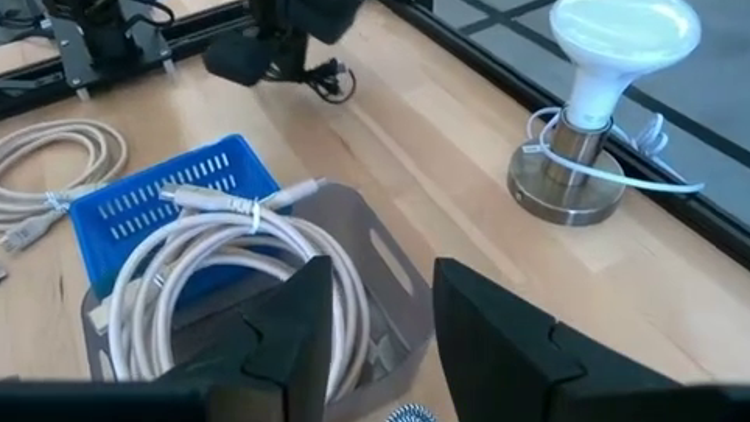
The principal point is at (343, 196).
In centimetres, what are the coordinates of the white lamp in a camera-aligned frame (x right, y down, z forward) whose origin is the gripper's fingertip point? [17.9, -12.5, 22.3]
